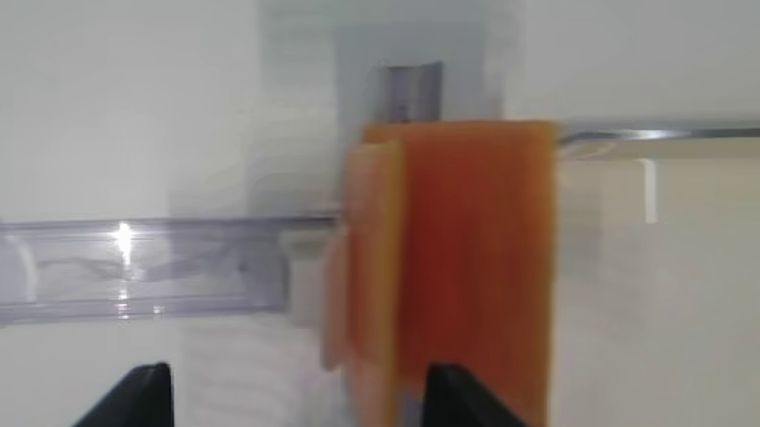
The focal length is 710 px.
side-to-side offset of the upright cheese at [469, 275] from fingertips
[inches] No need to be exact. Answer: From here, 2 in right.
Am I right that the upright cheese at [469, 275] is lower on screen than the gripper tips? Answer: No.
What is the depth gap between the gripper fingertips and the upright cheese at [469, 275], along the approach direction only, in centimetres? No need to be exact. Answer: Something like 7 cm.
